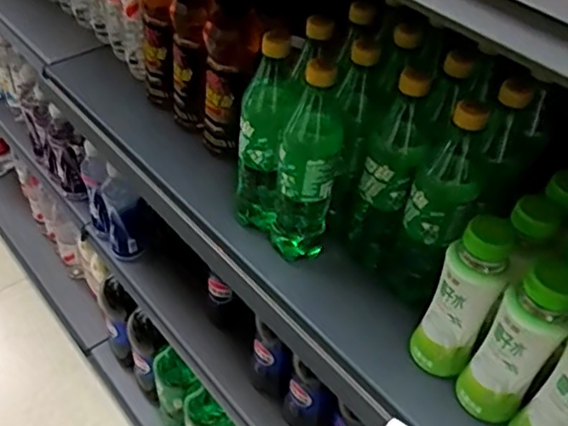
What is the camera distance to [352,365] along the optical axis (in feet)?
2.18

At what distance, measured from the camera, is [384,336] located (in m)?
0.66

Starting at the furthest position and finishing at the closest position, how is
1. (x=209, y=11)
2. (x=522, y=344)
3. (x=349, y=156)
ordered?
(x=209, y=11) > (x=349, y=156) > (x=522, y=344)

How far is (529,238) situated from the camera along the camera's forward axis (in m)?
0.54

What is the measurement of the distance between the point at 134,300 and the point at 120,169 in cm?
32.0

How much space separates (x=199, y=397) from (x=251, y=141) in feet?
2.43

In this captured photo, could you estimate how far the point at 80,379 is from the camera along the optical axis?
1.60 meters

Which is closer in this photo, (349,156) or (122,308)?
(349,156)

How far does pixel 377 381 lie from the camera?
2.135 ft

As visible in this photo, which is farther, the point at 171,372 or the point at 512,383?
the point at 171,372

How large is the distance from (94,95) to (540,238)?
696mm

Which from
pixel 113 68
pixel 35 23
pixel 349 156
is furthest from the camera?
pixel 35 23

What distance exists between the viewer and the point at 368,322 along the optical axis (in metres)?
0.68

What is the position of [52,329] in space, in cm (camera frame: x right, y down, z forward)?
(-64.5, 32.4, 167.5)

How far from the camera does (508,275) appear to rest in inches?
20.82

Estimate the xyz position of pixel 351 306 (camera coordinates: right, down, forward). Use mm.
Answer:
(75, 105, 690)

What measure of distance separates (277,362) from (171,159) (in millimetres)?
345

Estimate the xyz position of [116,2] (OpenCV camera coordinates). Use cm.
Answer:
(-25.3, -31.7, 91.1)

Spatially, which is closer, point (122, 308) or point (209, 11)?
point (209, 11)

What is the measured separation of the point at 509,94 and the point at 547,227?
0.12 metres

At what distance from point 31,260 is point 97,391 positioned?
1.668ft

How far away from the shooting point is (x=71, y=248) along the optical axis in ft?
5.21

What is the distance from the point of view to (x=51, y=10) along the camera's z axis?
3.777 ft
